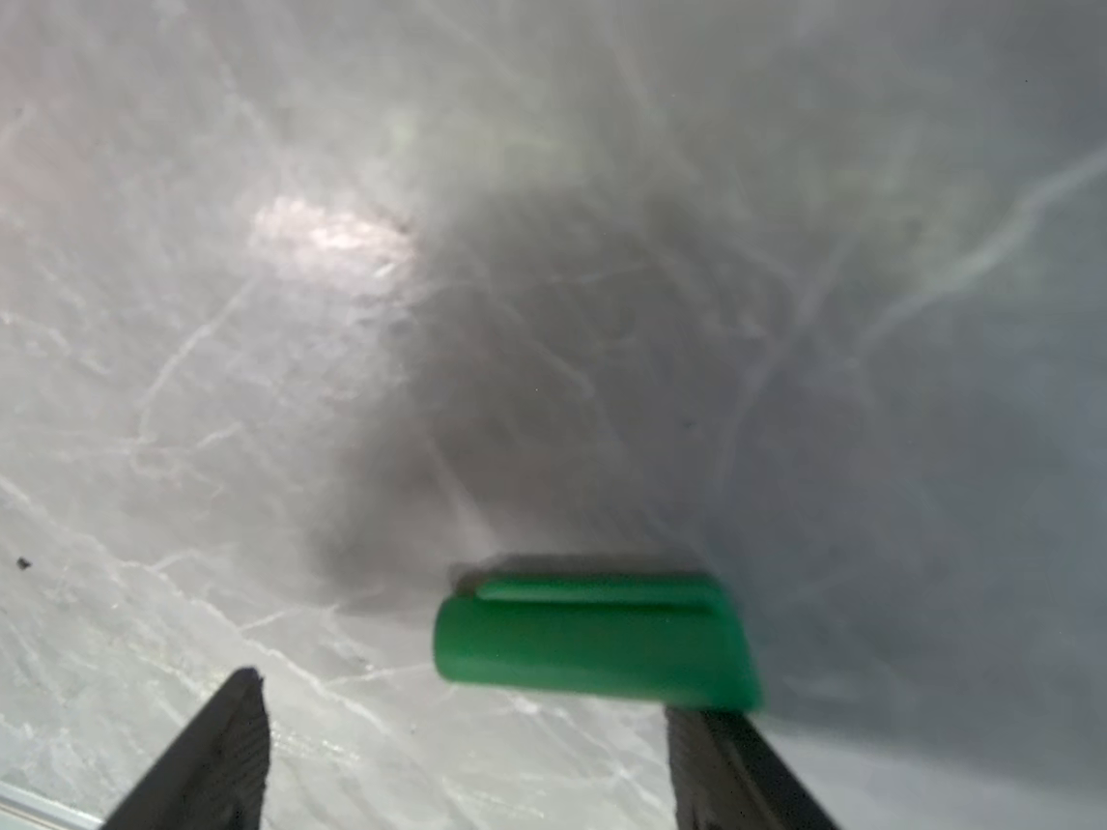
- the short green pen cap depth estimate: 87 millimetres
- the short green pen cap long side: 42 millimetres
